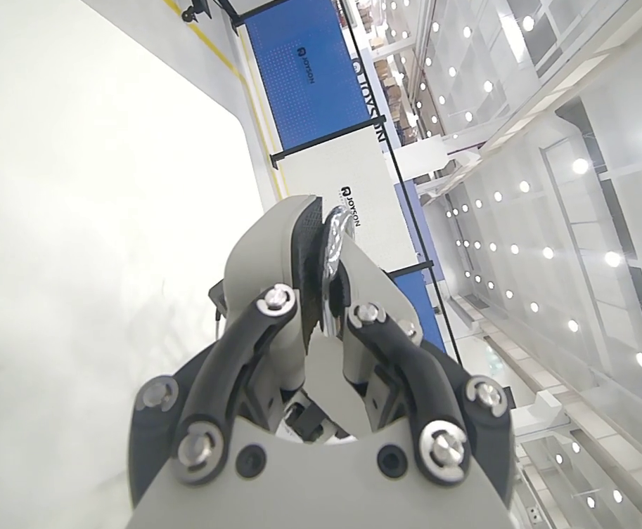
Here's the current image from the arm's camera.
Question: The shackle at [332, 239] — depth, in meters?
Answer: 0.12 meters

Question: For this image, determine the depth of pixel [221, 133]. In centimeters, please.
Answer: 54 centimeters

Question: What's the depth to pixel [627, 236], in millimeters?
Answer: 3633 millimeters

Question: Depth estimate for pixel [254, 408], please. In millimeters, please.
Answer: 84 millimeters

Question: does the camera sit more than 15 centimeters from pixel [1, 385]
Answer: Yes

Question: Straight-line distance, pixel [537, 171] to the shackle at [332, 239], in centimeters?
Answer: 555 centimeters

